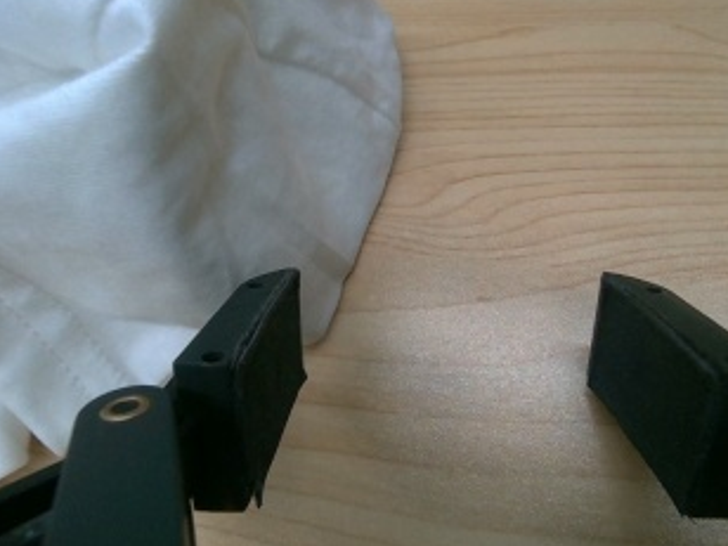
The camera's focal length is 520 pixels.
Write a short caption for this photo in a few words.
White cloth on a wooden surface
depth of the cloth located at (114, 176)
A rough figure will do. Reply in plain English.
8 cm.
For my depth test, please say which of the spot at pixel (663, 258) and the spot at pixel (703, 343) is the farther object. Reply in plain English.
The more distant is the spot at pixel (663, 258).
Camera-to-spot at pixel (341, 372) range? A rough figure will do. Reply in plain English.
12 cm, roughly.
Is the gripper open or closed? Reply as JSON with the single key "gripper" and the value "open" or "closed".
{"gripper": "open"}
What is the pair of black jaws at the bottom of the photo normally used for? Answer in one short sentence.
They are used for gripping and holding objects.
